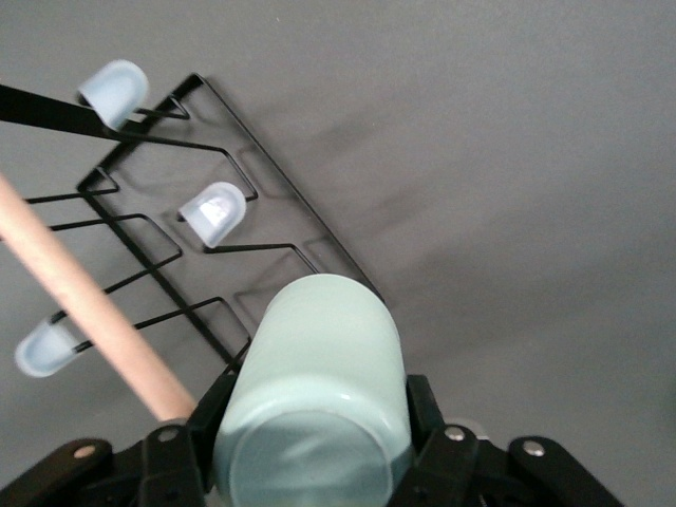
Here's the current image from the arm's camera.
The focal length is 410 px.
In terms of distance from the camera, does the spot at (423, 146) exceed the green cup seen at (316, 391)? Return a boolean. True
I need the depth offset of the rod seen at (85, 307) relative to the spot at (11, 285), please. That's about -7.6 in.
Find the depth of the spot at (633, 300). 12.4 in.
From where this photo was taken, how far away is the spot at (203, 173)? 12.3 in.
